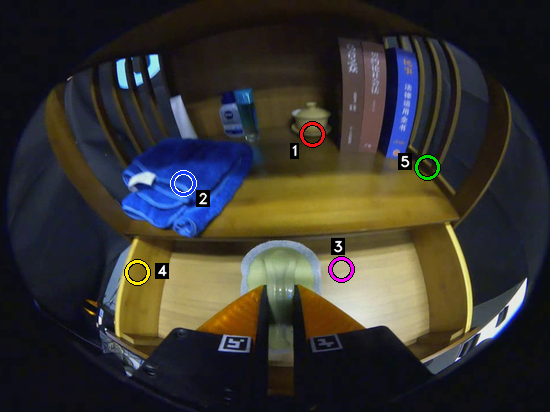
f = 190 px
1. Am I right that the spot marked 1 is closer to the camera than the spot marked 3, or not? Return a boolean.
False
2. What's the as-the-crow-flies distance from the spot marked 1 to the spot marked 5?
Looks like 9.5 in.
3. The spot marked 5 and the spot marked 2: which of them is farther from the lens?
The spot marked 5 is the farther one.
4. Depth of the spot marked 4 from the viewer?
Depth: 8.9 in.
